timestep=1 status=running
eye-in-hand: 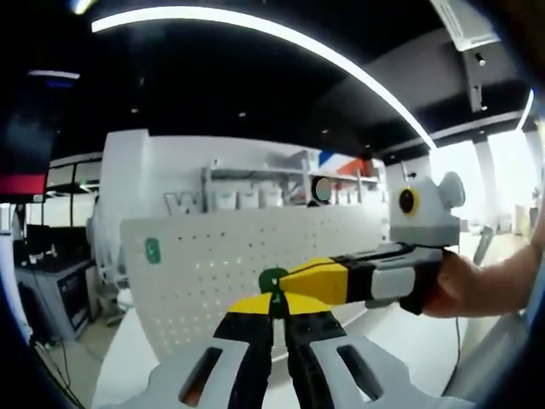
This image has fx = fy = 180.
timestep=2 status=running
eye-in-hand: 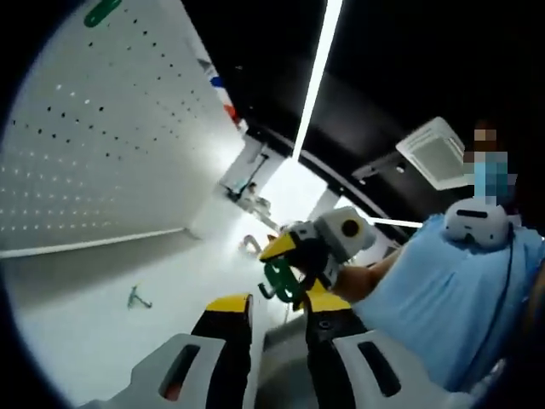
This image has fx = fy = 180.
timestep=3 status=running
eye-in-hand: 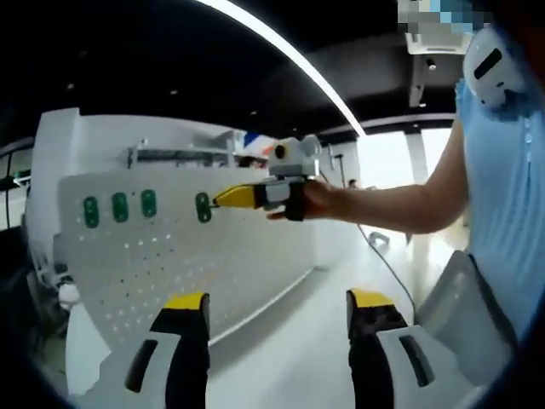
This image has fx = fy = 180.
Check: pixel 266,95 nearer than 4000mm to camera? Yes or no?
yes
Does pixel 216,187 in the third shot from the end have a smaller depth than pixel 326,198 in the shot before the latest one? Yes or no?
yes
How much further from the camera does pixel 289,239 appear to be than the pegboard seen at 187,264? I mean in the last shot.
259mm
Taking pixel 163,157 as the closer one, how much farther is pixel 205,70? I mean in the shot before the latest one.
1740mm
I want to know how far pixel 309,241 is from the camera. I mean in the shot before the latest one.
227mm
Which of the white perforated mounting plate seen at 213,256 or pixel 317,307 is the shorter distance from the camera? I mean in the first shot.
pixel 317,307
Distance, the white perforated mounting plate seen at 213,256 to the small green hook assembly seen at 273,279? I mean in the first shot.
206mm
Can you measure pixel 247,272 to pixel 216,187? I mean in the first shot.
2545mm
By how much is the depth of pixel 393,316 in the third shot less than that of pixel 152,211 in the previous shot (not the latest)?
289mm
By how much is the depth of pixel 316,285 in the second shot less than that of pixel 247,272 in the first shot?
155mm
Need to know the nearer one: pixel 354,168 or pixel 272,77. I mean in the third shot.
pixel 272,77
